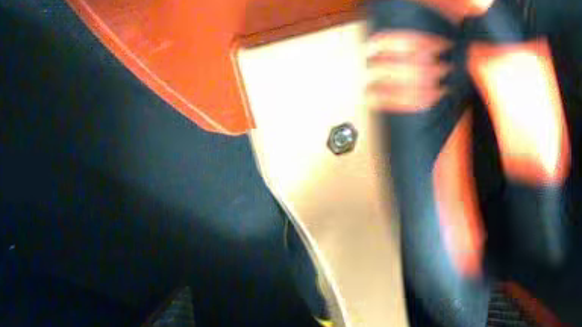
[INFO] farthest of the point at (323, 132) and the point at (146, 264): The point at (146, 264).
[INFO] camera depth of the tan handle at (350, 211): 12 cm.
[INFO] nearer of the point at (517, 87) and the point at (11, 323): The point at (517, 87).
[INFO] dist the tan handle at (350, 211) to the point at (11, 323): 10 cm.
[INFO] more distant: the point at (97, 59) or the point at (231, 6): The point at (97, 59).
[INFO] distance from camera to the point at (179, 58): 10 cm.
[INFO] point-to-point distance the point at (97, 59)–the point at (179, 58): 4 cm.
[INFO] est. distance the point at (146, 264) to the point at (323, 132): 9 cm.
